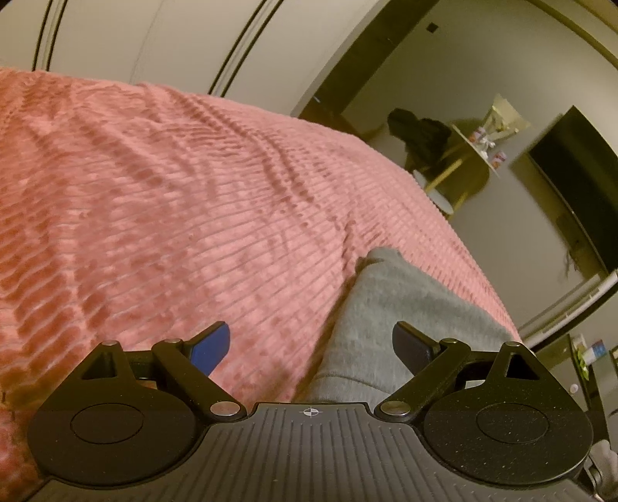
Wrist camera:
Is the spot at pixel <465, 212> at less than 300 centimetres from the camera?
yes
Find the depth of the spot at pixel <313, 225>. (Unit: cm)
34.1 centimetres
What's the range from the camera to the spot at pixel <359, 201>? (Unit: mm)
447 millimetres
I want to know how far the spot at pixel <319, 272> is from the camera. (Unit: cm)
30.0 centimetres
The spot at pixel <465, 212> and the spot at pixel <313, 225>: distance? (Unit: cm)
189.7 centimetres
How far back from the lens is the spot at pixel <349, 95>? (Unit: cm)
247.3 centimetres
